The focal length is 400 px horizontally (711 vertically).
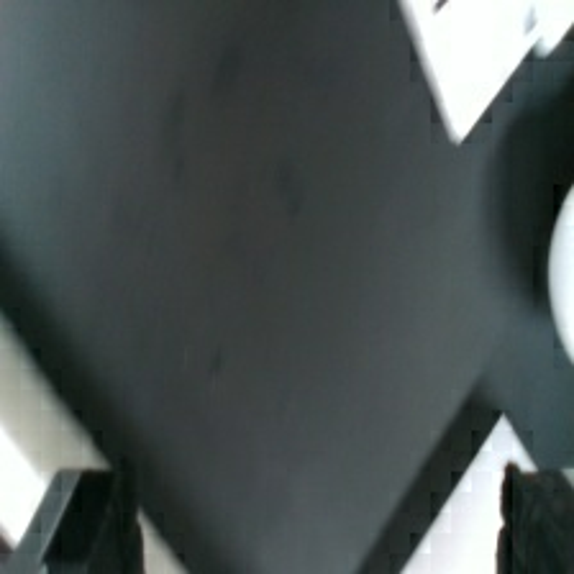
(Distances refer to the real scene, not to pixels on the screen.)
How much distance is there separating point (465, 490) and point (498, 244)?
0.072 metres

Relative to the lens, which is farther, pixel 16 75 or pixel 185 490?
pixel 185 490

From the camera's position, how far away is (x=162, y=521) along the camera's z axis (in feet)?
0.716

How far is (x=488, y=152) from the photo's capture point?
0.623ft

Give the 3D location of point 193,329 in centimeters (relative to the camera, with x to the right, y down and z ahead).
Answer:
(-4.9, 1.3, 20.1)

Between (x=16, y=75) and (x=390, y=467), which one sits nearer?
(x=16, y=75)

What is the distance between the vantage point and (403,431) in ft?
0.696

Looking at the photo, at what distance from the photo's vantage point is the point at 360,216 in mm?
194

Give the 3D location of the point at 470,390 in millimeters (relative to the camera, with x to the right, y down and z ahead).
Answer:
(92, 31, 209)

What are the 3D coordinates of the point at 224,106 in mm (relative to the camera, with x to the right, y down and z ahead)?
(-30, -45, 185)

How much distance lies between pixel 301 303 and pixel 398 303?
4.8 centimetres

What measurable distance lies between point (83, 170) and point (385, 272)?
0.145 m

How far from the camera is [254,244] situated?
195 mm

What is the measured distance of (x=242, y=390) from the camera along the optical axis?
0.207 meters

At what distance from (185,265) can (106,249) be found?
0.038 metres

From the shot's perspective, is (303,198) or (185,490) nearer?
(303,198)

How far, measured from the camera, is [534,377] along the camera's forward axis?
0.209 m

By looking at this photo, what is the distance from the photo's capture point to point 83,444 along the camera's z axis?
0.206m

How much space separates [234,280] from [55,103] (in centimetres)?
9.2

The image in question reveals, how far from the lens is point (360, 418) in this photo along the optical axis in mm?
211

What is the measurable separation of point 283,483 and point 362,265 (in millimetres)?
78
